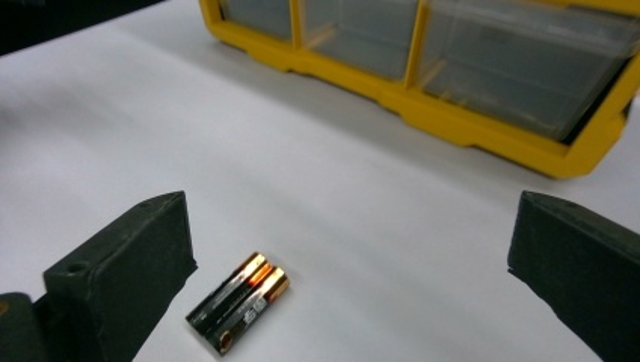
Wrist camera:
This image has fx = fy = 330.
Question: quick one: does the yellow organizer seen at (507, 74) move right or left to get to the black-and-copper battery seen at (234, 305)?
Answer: left

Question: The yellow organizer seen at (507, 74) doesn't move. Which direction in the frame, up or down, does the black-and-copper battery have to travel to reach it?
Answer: up

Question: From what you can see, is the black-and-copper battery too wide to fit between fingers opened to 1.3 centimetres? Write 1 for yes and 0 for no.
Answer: 1

